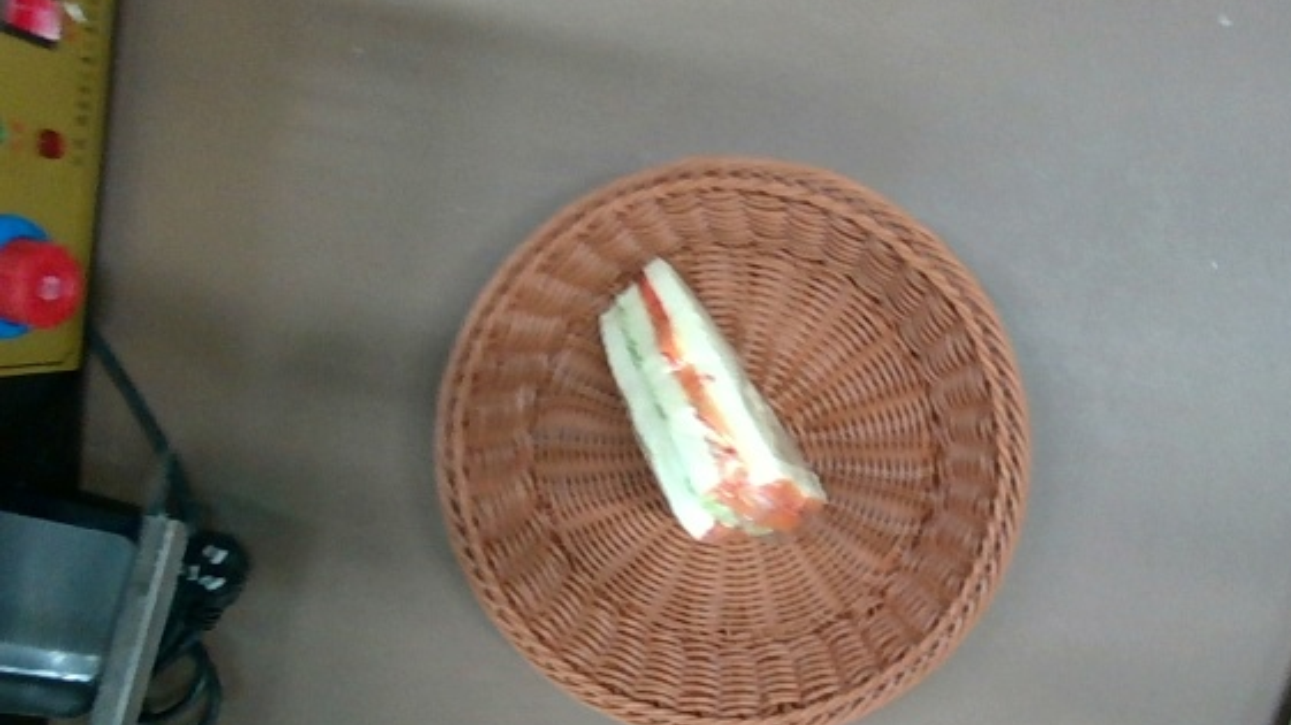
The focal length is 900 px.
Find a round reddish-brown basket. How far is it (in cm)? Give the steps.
Position in the image: (933, 567)
Edges: (436, 452), (1027, 452)
Size in the image = 1027 - 436 = 591 px
True size ≈ 29.4 cm
Depth = focal length · true size / size in the image = 900 · 29.4 / 591 = 44.8 cm
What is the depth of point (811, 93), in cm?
46.5
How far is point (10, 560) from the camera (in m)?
0.442
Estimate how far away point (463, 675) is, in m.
0.528
